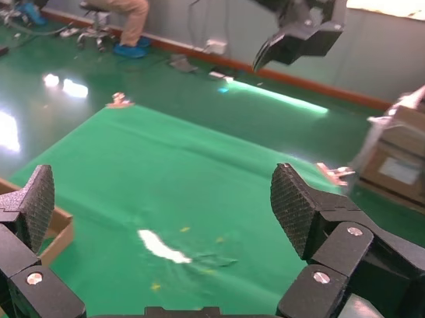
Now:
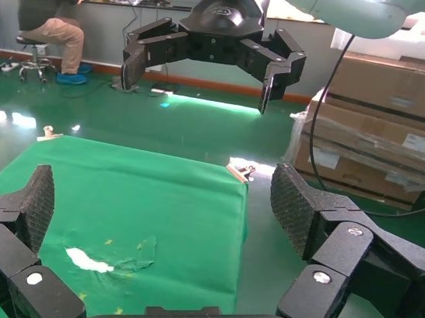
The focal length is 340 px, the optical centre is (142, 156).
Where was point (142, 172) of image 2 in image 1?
[221, 157]
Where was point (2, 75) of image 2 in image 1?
[61, 40]
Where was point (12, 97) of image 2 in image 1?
[68, 63]
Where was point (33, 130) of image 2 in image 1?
[84, 99]
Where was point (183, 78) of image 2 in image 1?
[245, 65]
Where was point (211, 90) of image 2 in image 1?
[274, 81]
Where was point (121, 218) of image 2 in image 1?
[199, 204]
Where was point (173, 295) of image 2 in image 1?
[260, 303]
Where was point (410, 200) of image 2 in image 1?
out of view
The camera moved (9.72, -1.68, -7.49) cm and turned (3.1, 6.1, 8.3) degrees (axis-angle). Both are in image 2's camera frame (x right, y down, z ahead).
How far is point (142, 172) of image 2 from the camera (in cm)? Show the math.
In image 1: (221, 157)
Lens distortion: small
With the camera's turn undone = (221, 157) rotated by (-3.1, -6.1, -8.3) degrees = (184, 167)
Parallax in x = 184 - 142 = 42 px
Pixels from centre = 184 - 142 = 42 px
Depth = (focal length · move right - pixels from centre · move ahead) / parallax = (340 · 9.72 - 42 · (-7.49)) / 42 = (3304.8 - (-314.58)) / 42 = 3619.38 / 42 = 86.2 cm
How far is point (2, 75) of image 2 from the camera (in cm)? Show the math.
In image 1: (61, 40)
Lens distortion: small
With the camera's turn undone = (61, 40) rotated by (-3.1, -6.1, -8.3) degrees = (8, 72)
Parallax in x = 8 - 2 = 6 px, too small to triangulate
Depth by eye ≈ 357.2 cm
